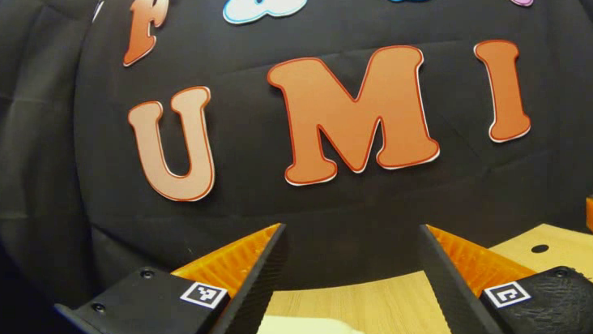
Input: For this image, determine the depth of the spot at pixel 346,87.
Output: Looking through the camera, the spot at pixel 346,87 is about 588 mm away.
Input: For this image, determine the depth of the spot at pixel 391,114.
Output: Looking through the camera, the spot at pixel 391,114 is about 591 mm away.
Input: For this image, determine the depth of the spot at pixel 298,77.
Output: Looking through the camera, the spot at pixel 298,77 is about 590 mm away.
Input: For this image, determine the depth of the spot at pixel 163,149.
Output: Looking through the camera, the spot at pixel 163,149 is about 690 mm away.
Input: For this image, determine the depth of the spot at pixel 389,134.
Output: Looking through the camera, the spot at pixel 389,134 is about 601 mm away.
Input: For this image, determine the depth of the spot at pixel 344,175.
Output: Looking through the camera, the spot at pixel 344,175 is about 641 mm away.
